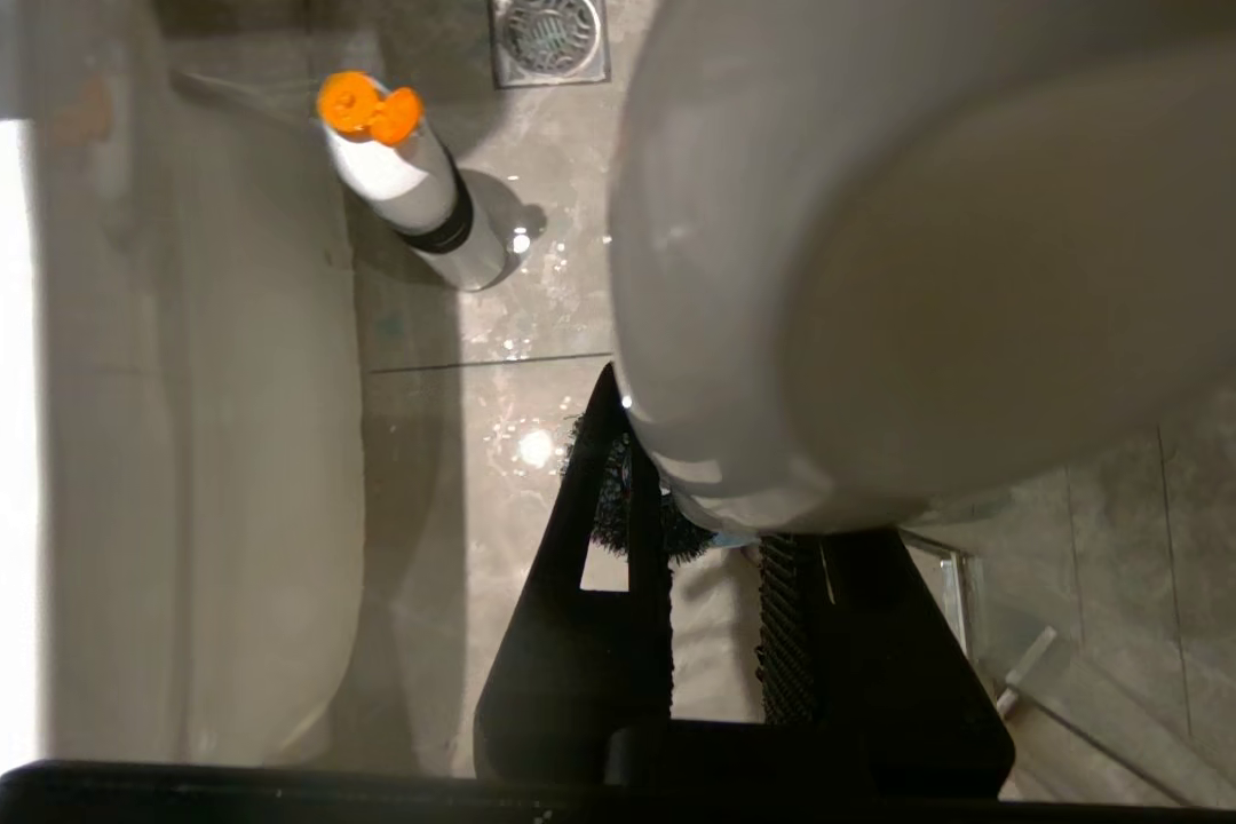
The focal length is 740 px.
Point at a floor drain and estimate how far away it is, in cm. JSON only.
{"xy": [562, 44], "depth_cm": 65.5}
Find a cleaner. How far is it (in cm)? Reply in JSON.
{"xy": [394, 161], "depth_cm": 39.2}
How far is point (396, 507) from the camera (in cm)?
63.0
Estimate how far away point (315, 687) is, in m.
0.556
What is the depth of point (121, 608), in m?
0.254
